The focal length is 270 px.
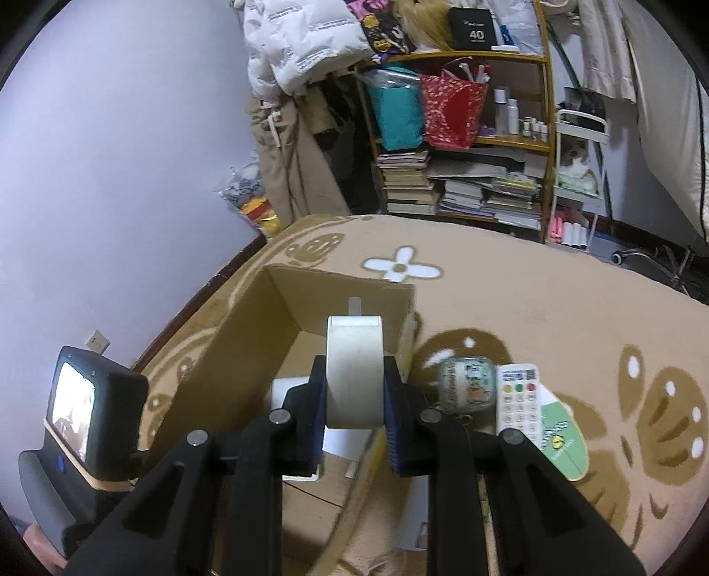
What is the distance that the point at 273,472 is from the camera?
0.055 metres

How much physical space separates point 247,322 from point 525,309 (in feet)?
0.992

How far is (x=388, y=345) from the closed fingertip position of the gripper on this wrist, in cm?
14.6

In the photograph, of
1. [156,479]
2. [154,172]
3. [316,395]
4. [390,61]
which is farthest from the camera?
[154,172]

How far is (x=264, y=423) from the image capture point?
73 mm

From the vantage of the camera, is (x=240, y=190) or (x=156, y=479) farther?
(x=240, y=190)

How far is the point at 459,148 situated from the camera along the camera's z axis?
74.4 centimetres

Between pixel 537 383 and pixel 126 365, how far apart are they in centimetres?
134.4

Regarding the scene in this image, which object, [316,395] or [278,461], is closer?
[278,461]

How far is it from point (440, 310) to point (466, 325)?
36 millimetres

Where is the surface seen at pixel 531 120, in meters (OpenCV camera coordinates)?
(0.626, -0.614, 0.663)

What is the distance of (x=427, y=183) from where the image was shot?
0.959 m

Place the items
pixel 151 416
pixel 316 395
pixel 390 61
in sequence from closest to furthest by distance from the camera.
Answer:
pixel 316 395
pixel 151 416
pixel 390 61

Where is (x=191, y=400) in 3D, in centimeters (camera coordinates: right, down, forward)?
(-12.7, 8.3, 17.5)

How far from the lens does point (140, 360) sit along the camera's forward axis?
90.0cm

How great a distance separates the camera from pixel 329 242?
1.609ft

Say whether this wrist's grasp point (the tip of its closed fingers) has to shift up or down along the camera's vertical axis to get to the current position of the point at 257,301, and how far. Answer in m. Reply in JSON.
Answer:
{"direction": "up", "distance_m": 0.030}

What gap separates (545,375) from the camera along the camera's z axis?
219 mm

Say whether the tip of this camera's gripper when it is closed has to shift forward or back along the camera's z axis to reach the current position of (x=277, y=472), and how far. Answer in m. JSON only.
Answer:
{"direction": "back", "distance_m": 0.071}

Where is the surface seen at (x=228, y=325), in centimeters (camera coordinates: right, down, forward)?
(-10.4, 2.6, 21.1)

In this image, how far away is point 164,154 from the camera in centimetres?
79.6

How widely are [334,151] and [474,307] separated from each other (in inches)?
39.27

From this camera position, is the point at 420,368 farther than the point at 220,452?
Yes

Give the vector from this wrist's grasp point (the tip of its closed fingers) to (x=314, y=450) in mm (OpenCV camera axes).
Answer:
(-12, 8, -60)

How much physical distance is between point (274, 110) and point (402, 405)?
1.053 meters

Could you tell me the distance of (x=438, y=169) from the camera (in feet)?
3.040

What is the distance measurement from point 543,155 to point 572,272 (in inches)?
27.51
